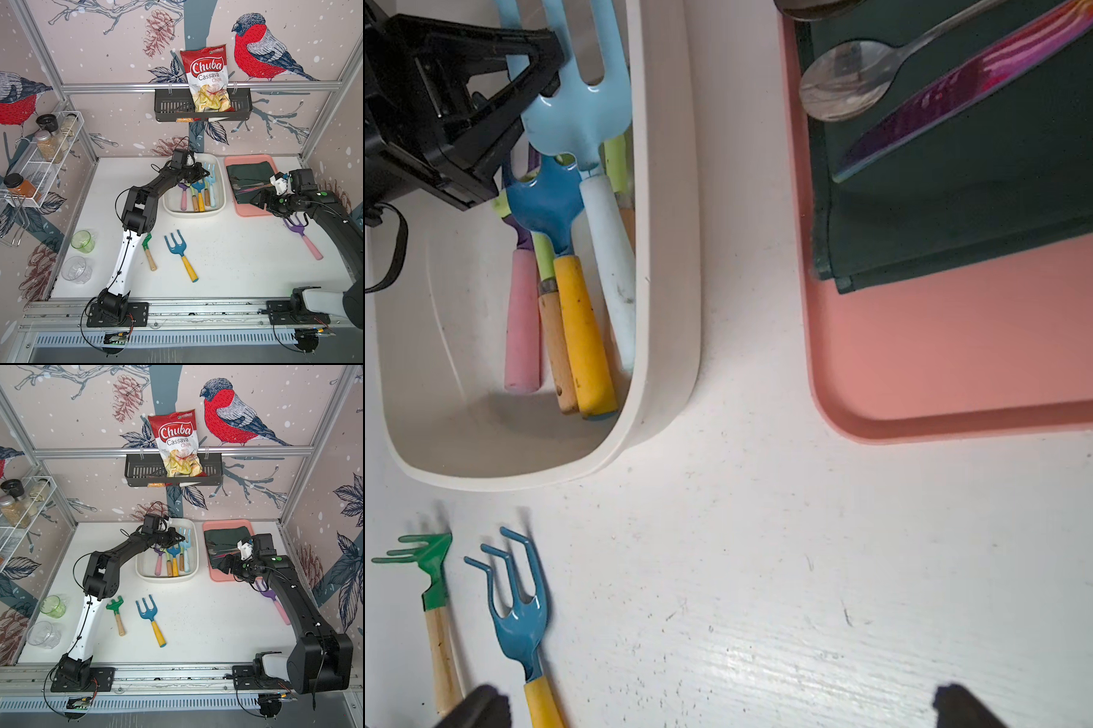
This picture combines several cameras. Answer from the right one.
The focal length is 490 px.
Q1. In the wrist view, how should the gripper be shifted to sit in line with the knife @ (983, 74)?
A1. right by 117 mm and up by 121 mm

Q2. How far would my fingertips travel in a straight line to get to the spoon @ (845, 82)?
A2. about 259 mm

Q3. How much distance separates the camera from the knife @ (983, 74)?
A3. about 217 mm

